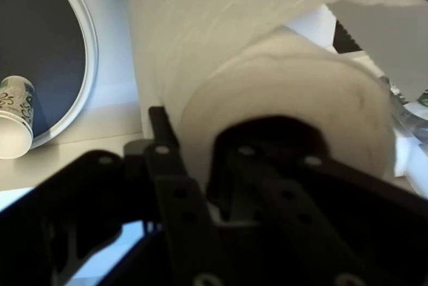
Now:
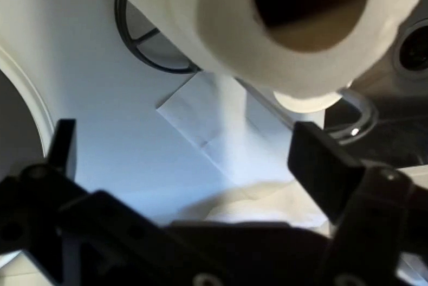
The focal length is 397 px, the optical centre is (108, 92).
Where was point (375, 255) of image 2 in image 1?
on the gripper
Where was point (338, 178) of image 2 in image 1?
on the gripper
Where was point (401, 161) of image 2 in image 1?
hidden
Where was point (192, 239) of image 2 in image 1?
on the gripper
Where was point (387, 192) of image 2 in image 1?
on the gripper
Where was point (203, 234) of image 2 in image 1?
on the gripper
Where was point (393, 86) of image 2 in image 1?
out of view
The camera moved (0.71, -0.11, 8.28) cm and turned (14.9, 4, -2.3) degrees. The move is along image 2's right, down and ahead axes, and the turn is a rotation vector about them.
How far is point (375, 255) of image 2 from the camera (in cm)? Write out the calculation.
Same point in image 1: it moves with the camera, so can't triangulate
Depth by eye ~ 7.7 cm
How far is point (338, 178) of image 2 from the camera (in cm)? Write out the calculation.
Same point in image 1: it moves with the camera, so can't triangulate
Depth by eye ~ 12.7 cm
